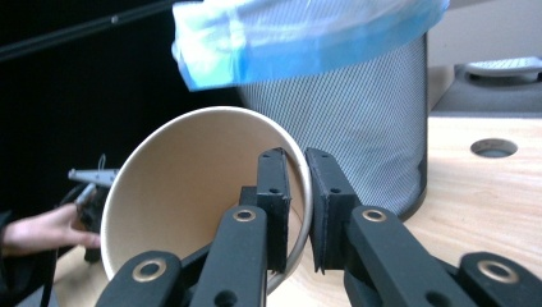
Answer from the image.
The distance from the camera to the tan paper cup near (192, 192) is 0.171 m.
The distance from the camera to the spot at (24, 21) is 1.060 m.
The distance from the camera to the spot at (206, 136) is 0.159 m.
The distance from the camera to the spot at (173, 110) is 1.536 m.
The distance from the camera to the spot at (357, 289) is 0.068 m.
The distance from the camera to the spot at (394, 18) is 0.205 m.
